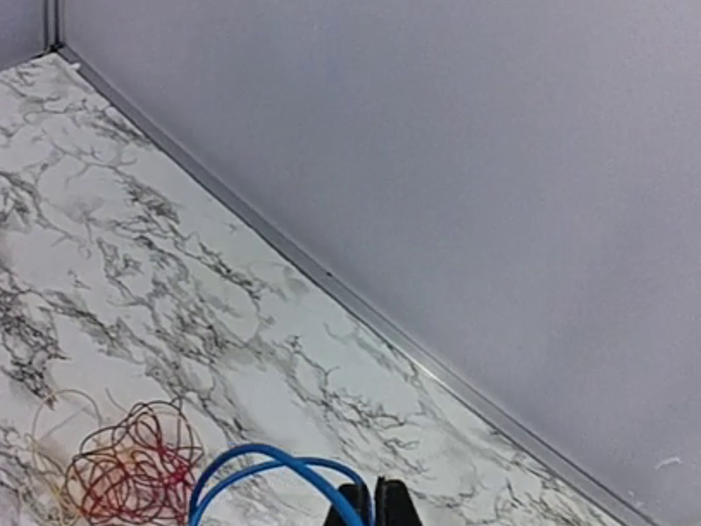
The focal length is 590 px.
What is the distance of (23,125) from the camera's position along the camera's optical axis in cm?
73.5

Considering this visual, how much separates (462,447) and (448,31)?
407mm

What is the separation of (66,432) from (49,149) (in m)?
0.404

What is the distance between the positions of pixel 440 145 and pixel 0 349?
1.560ft

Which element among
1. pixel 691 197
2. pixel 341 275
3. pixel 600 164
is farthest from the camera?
pixel 341 275

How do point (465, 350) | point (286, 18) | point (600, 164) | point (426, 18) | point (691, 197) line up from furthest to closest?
point (465, 350) → point (286, 18) → point (426, 18) → point (600, 164) → point (691, 197)

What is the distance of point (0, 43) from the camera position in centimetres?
82.8

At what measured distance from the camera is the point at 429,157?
543 millimetres

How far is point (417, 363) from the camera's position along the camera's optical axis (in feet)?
2.143

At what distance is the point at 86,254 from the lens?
63.0 centimetres

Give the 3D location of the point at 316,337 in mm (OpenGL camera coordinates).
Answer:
(-37, -80, -642)

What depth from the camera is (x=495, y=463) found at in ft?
1.929

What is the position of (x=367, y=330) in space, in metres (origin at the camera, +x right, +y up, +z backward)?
(0.019, -0.075, -0.666)

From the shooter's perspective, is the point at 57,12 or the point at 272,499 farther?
the point at 57,12

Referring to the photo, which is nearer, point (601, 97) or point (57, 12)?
point (601, 97)

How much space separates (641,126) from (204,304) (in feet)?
1.524

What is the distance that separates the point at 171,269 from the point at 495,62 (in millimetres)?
410

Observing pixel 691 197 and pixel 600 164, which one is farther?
pixel 600 164

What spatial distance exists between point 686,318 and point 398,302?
1.039 ft

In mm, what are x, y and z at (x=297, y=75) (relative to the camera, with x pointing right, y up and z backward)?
(-57, 195, -597)

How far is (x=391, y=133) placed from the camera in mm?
558

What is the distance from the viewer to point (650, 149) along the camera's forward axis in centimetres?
40.7

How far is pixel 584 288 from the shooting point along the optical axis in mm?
505
